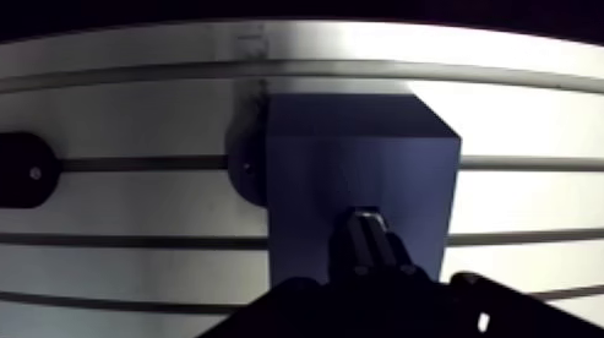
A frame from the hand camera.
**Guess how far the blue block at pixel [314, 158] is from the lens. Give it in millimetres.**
172

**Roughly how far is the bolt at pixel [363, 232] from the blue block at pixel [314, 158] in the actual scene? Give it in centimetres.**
3.2

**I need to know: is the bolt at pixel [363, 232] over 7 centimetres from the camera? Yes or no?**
Yes

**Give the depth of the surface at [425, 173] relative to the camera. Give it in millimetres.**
176

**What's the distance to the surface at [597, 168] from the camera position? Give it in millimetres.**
259

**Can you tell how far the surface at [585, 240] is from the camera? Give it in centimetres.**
27.6

